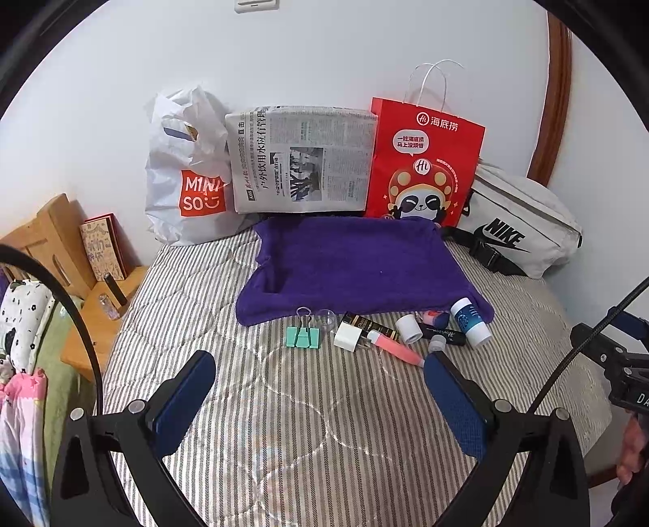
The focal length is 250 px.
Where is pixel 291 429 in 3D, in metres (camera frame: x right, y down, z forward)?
(-0.030, 0.160, 0.233)

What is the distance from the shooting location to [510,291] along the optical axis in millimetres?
406

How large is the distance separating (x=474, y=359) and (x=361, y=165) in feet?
1.26

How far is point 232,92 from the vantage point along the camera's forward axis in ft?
1.26

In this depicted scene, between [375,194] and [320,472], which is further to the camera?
[375,194]

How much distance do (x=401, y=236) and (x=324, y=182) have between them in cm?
19.0

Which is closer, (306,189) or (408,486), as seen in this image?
(408,486)

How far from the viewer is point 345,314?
0.34 m

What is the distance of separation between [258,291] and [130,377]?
0.754 feet

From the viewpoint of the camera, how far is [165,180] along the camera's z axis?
359 mm

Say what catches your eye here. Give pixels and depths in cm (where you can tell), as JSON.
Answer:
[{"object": "white roll", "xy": [409, 329], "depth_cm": 30.9}, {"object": "pink tube", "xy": [396, 349], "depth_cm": 30.1}, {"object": "wooden bedside stand", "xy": [87, 334]}, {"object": "white charger plug", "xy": [348, 335], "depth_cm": 30.2}, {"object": "white Miniso bag", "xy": [191, 183], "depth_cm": 36.6}, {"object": "white-blue bottle", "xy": [471, 322], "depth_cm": 31.1}]

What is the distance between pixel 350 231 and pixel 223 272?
9.92 inches

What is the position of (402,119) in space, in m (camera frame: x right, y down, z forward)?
(0.148, -0.291, 0.360)

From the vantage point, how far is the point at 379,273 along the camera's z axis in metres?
0.42

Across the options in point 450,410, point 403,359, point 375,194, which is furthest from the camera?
point 375,194

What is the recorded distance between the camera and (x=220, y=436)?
21.9cm

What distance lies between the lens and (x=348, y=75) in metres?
0.37

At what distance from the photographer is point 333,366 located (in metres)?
0.30
